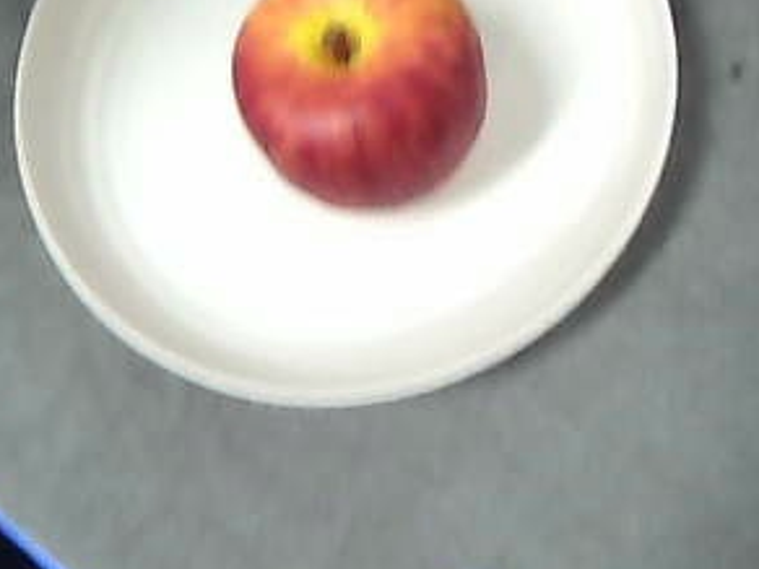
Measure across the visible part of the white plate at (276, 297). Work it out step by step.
Real span ≈ 20.1 cm
Edges: (16, 93), (674, 93)
Span in the image = 674 − 16 = 658 px
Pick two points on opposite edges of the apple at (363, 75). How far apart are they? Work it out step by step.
Real span ≈ 6.6 cm
Edges: (250, 132), (471, 22)
Span in the image = √((471 − 250)² + (132 − 22)²) = 247 px
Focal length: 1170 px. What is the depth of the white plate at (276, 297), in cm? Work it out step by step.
Distance = focal length × real span / span in the image = 1170 × 20.1 / 658 = 35.7 cm
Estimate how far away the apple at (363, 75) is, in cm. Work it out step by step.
Distance = focal length × real span / span in the image = 1170 × 6.6 / 247 = 31.3 cm
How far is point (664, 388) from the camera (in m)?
0.347
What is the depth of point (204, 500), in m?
0.364
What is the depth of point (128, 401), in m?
0.373
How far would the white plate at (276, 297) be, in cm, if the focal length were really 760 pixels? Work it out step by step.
Distance = focal length × real span / span in the image = 760 × 20.1 / 658 = 23.2 cm
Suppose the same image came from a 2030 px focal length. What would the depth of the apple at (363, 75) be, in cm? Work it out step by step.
Distance = focal length × real span / span in the image = 2030 × 6.6 / 247 = 54.2 cm
